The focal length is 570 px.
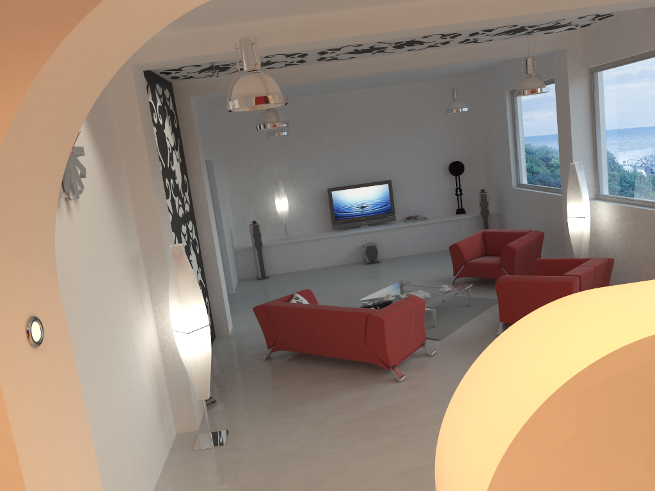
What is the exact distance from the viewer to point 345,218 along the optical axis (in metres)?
12.0

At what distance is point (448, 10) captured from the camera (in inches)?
189

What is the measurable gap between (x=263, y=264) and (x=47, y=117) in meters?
9.67

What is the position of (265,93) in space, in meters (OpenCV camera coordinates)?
(-0.36, -0.89, 3.33)

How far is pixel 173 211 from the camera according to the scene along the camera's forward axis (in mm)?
6451

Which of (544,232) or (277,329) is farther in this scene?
(544,232)

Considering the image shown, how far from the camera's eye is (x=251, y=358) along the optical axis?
22.9ft

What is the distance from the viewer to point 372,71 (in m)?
7.56

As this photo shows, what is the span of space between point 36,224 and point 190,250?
5.30m

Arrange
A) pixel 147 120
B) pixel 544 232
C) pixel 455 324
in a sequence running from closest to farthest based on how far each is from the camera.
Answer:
1. pixel 147 120
2. pixel 455 324
3. pixel 544 232

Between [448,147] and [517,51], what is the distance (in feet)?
14.7

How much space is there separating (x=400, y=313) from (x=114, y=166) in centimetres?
307

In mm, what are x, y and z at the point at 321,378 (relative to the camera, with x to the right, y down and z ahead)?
(-65, 1427, 6068)

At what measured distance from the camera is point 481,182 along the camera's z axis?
1227 cm

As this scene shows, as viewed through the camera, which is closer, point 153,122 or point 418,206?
point 153,122

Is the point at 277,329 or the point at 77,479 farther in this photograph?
the point at 277,329

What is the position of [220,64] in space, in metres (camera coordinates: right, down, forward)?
(-1.22, -2.07, 6.49)

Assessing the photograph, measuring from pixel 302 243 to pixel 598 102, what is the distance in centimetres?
604

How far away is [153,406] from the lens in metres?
4.68

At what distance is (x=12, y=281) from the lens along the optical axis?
1737mm

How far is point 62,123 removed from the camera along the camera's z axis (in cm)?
182

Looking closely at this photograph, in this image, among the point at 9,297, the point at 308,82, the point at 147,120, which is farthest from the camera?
the point at 308,82

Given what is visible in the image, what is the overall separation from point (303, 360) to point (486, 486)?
16.3ft
